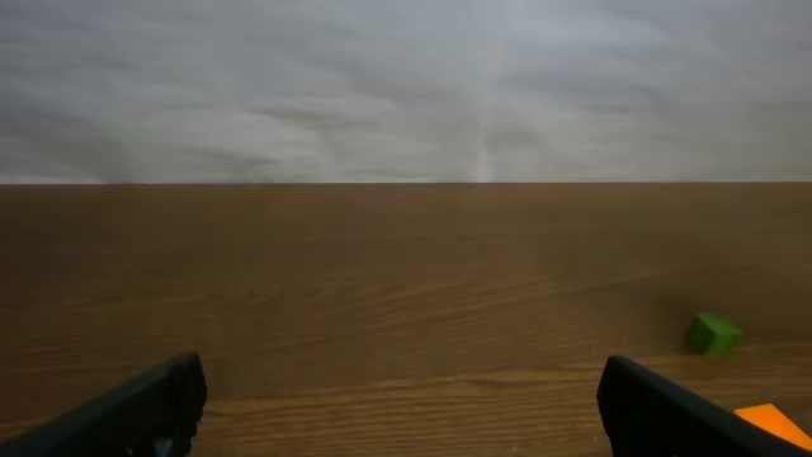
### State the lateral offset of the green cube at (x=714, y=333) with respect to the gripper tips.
right: 26.4 cm

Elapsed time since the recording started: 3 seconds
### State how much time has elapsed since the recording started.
3 seconds have elapsed since the recording started.

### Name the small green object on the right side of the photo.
A green cube

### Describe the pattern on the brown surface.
Horizontal wood grain

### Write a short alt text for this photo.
A gripper's two dark fingers reach over a brown wooden surface with a small green block and an orange object at the right.

